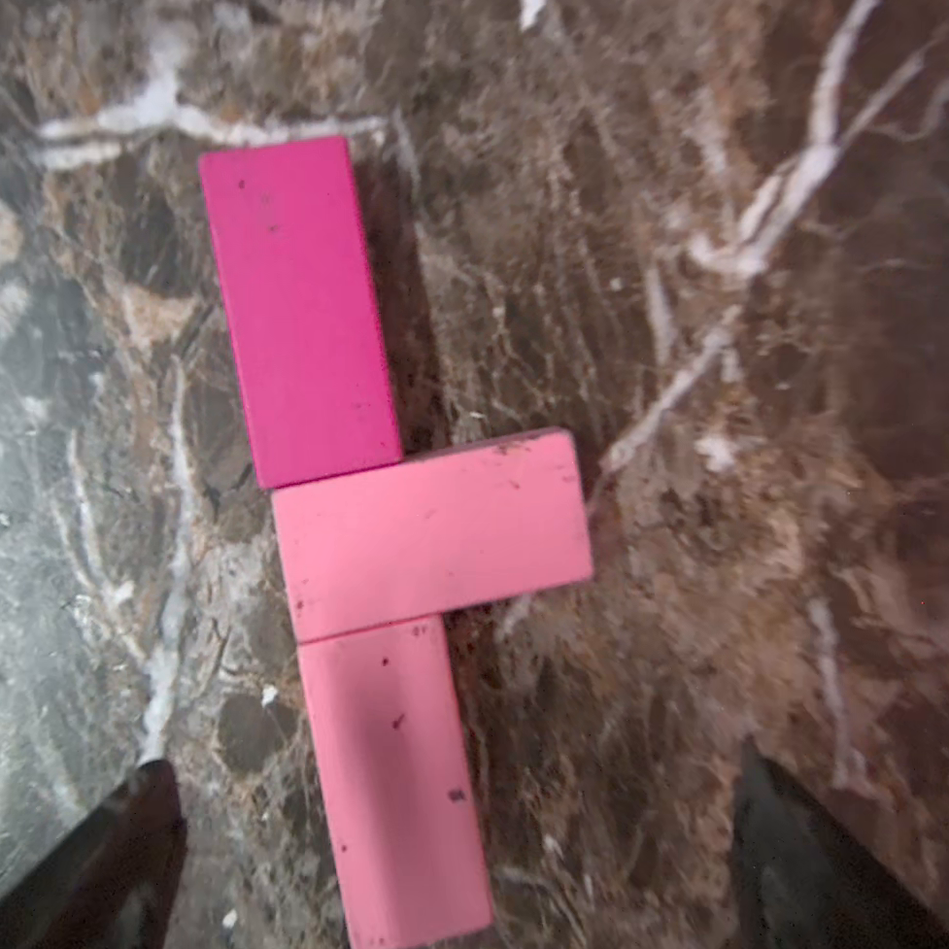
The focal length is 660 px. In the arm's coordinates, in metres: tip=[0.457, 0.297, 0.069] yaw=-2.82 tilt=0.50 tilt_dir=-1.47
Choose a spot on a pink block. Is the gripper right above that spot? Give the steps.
Pink block: pixel (396, 787)
Spot straight below the gripper: (434, 692)
Error right in the image ≈ -0.007 m
Error up in the image ≈ -0.018 m
Image right, in the arm's axes = (cos(yaw), sin(yaw)) = (cos(-2.82), sin(-2.82)) = (-0.949, -0.316)
Image up, in the arm's axes = (-sin(yaw), cos(yaw)) = (0.316, -0.949)
Move = error right × image right + error up × image up = -0.007 × (-0.949, -0.316) + (-0.018) × (0.316, -0.949) = (0.001, 0.019) m
Target = tip + move = (0.457, 0.297) + (0.001, 0.019) = (0.458, 0.316) m
Length of the move = √(0.001² + 0.019²) = 0.019 m
Lined up (within 0.02 m)? 0.019 < 0.02, so yes
